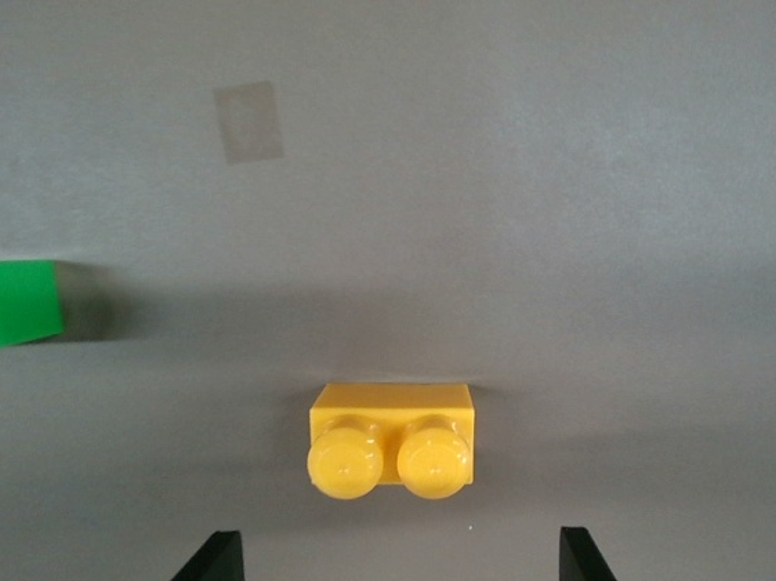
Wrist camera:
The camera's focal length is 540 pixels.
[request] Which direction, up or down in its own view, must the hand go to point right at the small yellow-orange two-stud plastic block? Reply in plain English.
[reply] It's up.
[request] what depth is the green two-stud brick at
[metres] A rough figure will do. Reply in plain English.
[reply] It's about 0.20 m away.
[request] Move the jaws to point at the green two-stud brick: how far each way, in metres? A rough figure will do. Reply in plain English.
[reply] I'd say 0.15 m to the left and 0.07 m up.
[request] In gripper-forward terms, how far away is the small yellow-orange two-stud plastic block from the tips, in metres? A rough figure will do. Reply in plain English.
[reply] 0.03 m or so.
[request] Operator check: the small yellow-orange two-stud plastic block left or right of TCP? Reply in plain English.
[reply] That's left.
